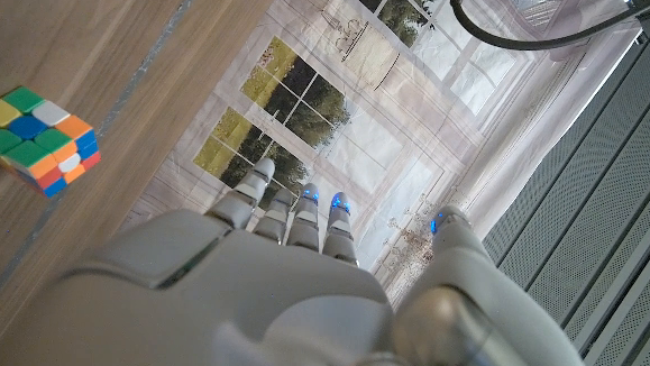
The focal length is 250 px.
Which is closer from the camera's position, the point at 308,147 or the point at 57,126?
the point at 57,126

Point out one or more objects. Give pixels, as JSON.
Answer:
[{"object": "multicoloured cube", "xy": [34, 139]}]

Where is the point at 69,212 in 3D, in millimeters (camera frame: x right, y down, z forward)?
(-390, 42, 393)

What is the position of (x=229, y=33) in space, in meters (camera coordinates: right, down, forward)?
(-0.186, -0.271, 0.501)

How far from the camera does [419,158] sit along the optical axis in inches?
27.01

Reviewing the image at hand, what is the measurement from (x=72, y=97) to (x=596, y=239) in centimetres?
180.7

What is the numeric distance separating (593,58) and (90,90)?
3.739 ft

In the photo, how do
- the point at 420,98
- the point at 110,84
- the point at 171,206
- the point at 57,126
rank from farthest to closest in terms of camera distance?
the point at 420,98
the point at 171,206
the point at 110,84
the point at 57,126

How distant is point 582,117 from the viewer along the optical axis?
1.493 meters

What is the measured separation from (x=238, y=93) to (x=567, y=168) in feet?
5.926

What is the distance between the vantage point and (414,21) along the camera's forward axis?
0.636 meters

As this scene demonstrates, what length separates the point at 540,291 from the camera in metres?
1.189

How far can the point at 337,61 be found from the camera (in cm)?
62.7

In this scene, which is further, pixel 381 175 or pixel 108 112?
pixel 381 175

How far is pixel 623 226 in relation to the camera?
3.574 feet

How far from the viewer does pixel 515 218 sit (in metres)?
1.478

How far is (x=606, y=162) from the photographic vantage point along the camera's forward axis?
1.279m

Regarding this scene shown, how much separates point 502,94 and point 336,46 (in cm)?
48.4
